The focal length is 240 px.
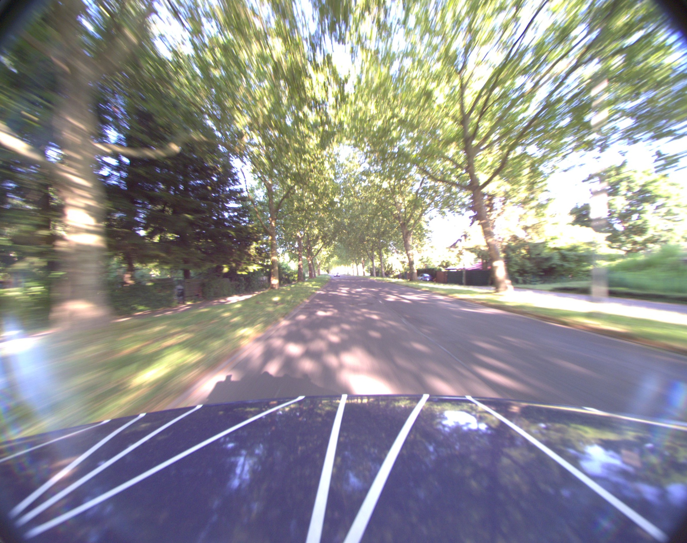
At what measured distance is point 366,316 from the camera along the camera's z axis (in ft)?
29.0

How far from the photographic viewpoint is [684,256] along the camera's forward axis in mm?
14469

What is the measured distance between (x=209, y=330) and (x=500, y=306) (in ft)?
32.7

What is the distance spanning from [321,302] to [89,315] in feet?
30.1

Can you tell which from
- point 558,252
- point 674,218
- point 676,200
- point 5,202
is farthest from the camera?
point 674,218

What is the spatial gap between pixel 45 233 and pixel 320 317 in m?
11.2

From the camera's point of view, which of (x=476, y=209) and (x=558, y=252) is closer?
(x=476, y=209)

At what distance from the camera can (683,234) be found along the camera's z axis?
1071 inches

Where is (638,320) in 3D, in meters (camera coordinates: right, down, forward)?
(8.27, 1.31, 6.78)

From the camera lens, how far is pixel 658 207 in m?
31.5

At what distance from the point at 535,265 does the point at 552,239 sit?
4.55 m

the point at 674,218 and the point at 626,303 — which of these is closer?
the point at 626,303

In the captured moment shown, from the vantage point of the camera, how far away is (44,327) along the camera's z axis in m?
8.83

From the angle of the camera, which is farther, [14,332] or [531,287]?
[531,287]

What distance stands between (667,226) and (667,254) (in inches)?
796

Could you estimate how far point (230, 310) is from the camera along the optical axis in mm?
10033

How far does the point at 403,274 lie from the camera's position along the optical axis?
5389 centimetres

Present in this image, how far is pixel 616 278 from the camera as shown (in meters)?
15.1

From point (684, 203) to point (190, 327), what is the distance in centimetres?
4592

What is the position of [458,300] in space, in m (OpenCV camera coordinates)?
(5.56, 1.30, 11.82)

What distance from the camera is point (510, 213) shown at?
21212 mm

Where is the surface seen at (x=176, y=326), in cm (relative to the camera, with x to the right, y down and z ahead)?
(-465, 143, 667)

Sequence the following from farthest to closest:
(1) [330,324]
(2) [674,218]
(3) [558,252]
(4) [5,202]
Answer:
1. (2) [674,218]
2. (3) [558,252]
3. (4) [5,202]
4. (1) [330,324]
